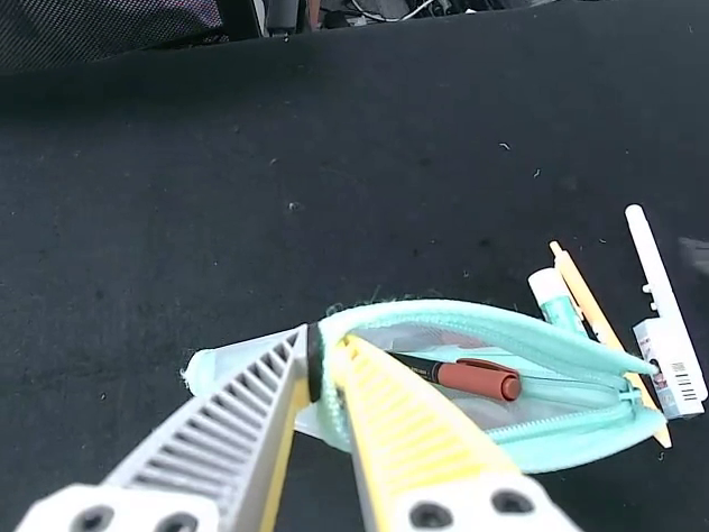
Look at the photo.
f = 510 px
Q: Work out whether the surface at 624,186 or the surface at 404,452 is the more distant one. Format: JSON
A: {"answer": "surface at 624,186"}
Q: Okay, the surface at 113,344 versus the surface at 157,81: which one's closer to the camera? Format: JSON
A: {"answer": "surface at 113,344"}
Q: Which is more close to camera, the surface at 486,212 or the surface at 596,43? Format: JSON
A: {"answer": "surface at 486,212"}
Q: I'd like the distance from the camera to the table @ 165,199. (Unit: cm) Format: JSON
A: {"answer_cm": 35.5}
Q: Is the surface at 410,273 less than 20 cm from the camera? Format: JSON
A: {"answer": false}
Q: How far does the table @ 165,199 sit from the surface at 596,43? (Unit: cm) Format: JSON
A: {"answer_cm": 36.4}
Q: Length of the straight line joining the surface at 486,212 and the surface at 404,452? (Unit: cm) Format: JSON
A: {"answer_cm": 28.9}
